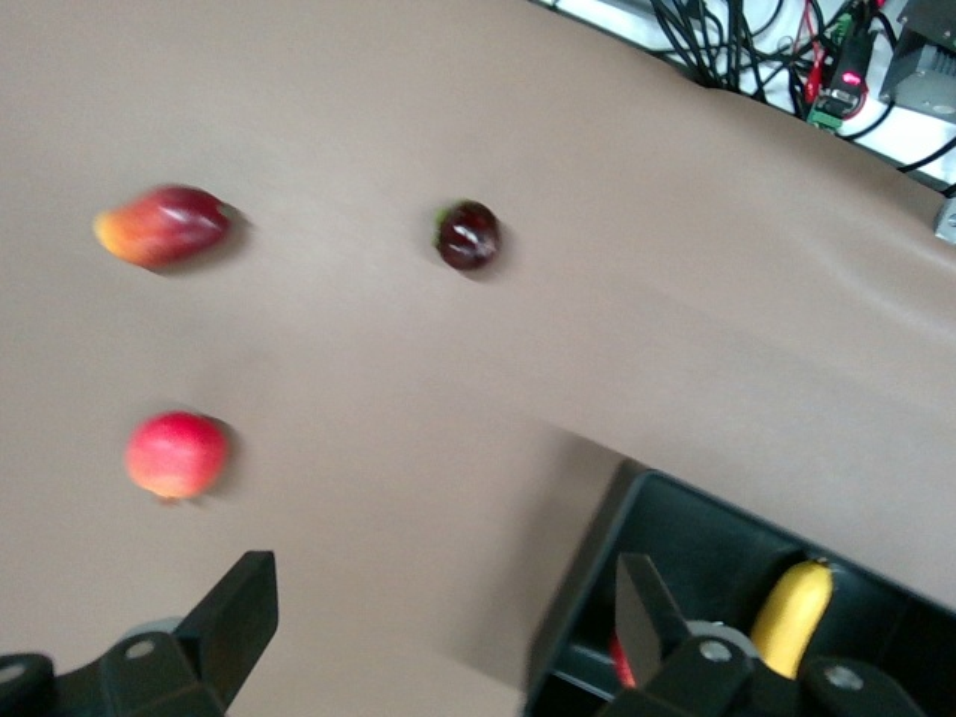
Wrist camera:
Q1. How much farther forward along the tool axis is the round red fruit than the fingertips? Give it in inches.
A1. approximately 13.4 in

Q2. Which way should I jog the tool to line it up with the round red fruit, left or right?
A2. left

